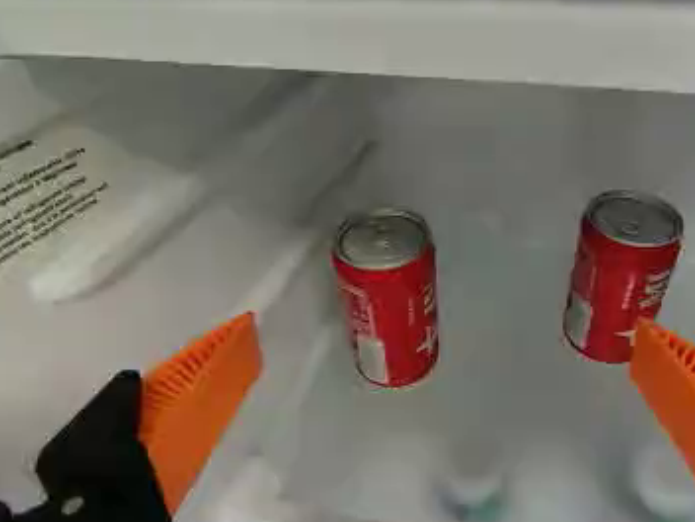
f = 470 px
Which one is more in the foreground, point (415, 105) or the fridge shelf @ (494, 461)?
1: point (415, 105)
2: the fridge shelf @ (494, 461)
2: the fridge shelf @ (494, 461)
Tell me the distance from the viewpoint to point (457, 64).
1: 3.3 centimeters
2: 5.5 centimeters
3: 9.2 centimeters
3: 9.2 centimeters
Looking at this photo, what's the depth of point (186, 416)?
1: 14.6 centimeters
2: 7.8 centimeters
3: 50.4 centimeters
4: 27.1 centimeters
1: 14.6 centimeters
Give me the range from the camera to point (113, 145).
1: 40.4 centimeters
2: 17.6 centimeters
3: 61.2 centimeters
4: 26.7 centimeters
2: 17.6 centimeters
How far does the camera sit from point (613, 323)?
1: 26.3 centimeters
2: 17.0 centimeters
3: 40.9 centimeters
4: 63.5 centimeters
1: 26.3 centimeters
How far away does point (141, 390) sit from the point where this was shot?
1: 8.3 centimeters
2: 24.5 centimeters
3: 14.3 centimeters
3: 14.3 centimeters
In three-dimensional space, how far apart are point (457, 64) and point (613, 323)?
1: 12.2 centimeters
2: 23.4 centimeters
2: 23.4 centimeters
